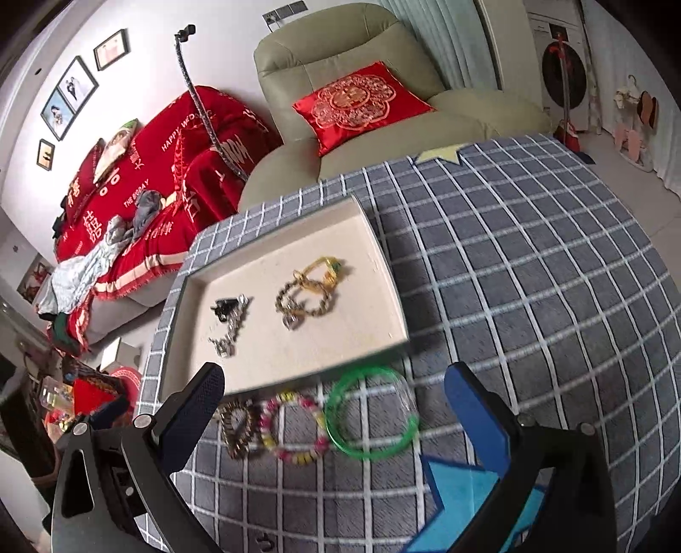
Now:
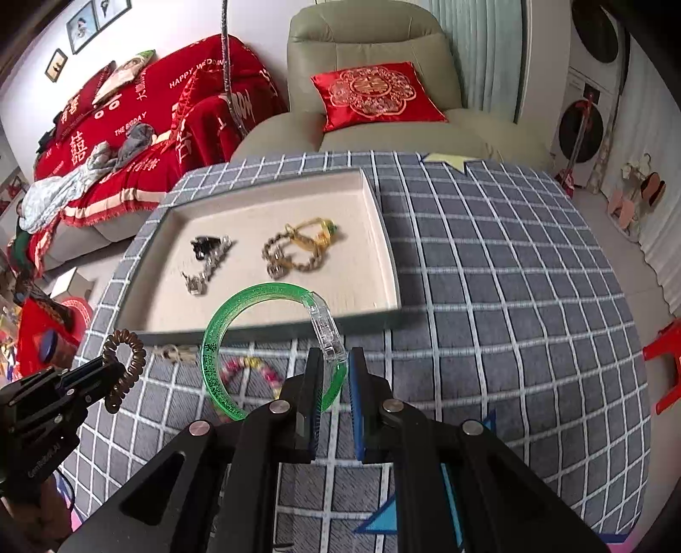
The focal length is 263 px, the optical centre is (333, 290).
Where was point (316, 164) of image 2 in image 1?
[314, 198]
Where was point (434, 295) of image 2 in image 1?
[449, 310]
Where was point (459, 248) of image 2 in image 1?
[467, 250]
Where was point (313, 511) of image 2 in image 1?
[356, 539]
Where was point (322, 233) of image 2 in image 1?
[328, 273]
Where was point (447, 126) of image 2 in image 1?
[436, 114]
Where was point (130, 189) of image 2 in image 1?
[153, 256]
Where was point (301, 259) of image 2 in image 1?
[312, 304]
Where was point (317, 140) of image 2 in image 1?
[315, 167]
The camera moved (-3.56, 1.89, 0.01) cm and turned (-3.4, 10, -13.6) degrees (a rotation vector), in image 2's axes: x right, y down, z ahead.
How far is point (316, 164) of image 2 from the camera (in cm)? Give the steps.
In image 1: (314, 198)
Lens distortion: too large to triangulate
Depth by eye ~ 39.4 cm
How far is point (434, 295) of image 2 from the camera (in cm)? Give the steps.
In image 1: (449, 310)
Lens distortion: too large to triangulate
Depth by eye ~ 23.0 cm
